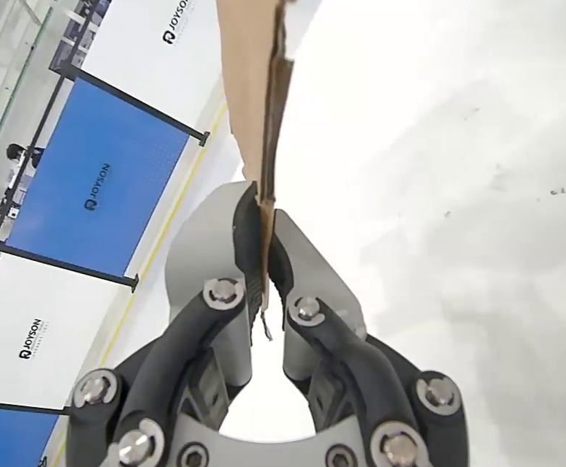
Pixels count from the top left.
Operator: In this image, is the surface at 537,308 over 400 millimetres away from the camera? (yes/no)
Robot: no
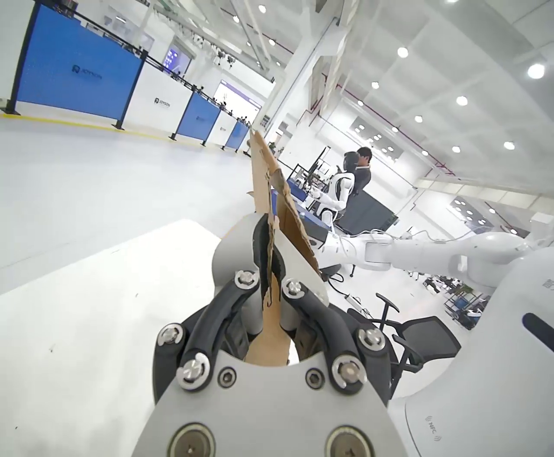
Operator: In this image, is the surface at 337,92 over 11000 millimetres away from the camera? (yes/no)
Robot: no
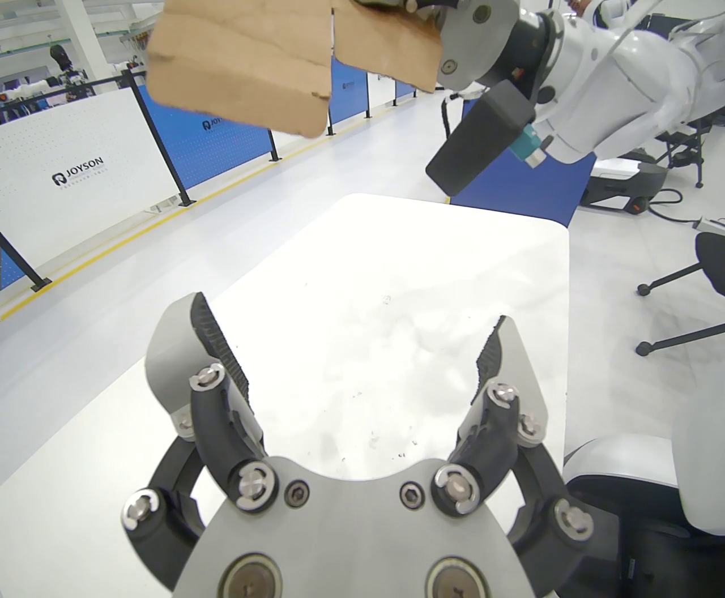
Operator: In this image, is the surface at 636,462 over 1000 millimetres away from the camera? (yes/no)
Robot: no
